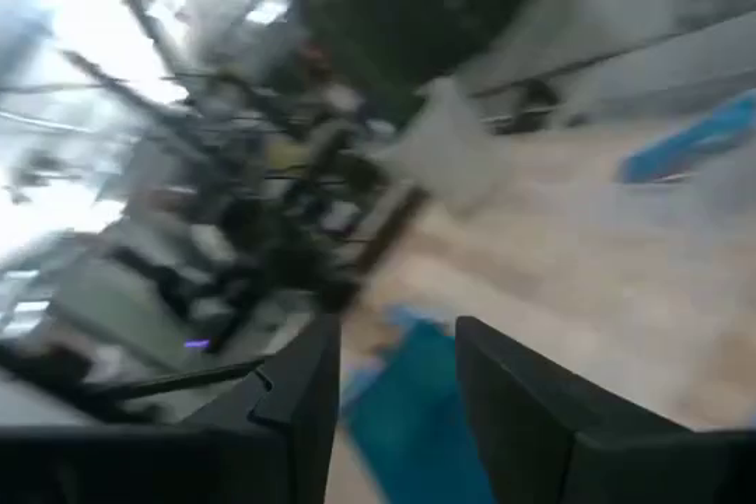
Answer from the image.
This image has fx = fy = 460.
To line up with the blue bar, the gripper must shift right.
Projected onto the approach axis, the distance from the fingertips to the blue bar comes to 9.8 inches.
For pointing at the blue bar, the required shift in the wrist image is up.
